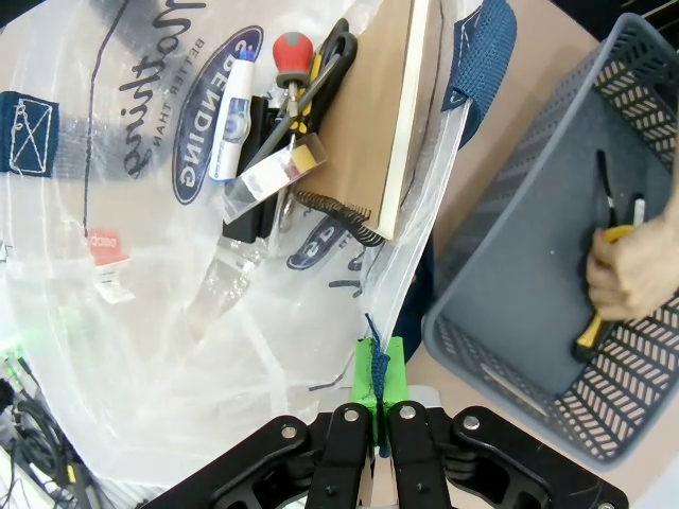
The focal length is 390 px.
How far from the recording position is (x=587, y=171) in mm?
307

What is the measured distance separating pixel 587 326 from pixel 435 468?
1.065 feet

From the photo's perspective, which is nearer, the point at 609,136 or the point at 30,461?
the point at 609,136

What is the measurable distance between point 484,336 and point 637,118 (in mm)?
272

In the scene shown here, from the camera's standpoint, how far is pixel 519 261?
32.5 cm

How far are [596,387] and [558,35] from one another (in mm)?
353

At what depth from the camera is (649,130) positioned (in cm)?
27.4

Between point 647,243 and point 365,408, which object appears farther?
point 647,243

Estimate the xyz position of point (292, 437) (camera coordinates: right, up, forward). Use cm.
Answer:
(-1.1, -4.6, 9.6)

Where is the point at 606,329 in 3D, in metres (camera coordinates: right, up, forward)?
(0.263, -0.061, 0.306)

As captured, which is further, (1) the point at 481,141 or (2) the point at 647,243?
(1) the point at 481,141

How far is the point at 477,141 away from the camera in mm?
322

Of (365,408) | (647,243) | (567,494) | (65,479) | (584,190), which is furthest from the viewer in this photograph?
(65,479)

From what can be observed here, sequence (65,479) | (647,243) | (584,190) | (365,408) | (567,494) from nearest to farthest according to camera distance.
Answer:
(567,494) < (365,408) < (647,243) < (584,190) < (65,479)

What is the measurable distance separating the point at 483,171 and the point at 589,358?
0.211 metres

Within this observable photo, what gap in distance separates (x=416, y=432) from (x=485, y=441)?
0.061ft

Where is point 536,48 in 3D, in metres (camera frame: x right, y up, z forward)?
(0.201, 0.217, 0.304)

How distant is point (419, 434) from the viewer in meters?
0.093

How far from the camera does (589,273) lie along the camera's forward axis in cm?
28.9

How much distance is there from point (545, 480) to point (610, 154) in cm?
35.6

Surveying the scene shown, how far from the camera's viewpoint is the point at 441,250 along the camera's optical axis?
1.091 ft

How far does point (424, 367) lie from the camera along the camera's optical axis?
1.130ft

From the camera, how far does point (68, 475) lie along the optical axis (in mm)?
621
